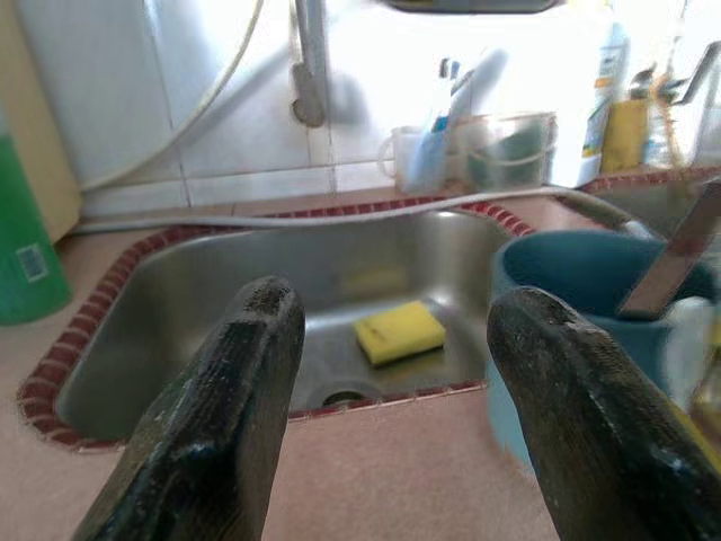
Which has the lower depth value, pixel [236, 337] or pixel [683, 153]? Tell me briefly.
It looks like pixel [236, 337] is nearer.
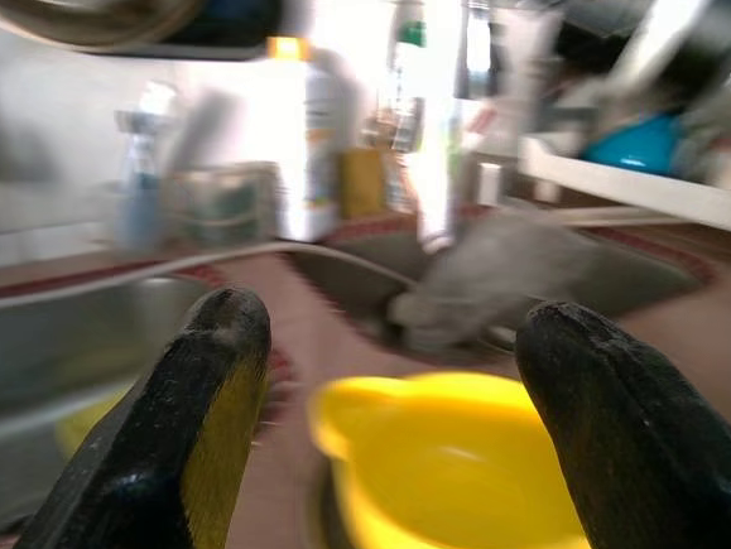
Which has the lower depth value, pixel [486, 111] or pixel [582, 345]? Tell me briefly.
It looks like pixel [582, 345] is nearer.
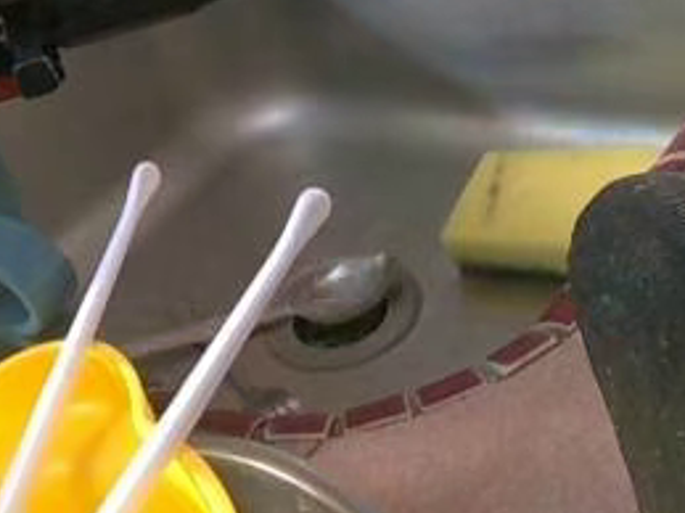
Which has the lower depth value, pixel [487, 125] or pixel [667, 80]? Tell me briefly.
It looks like pixel [667, 80] is nearer.
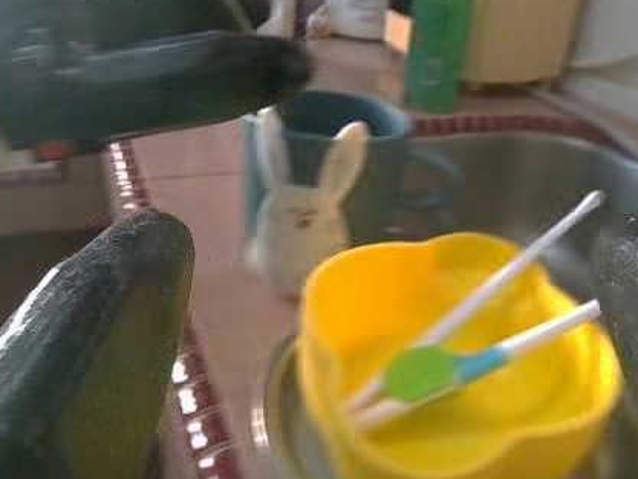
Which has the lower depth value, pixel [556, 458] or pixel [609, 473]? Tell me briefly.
It looks like pixel [556, 458] is nearer.
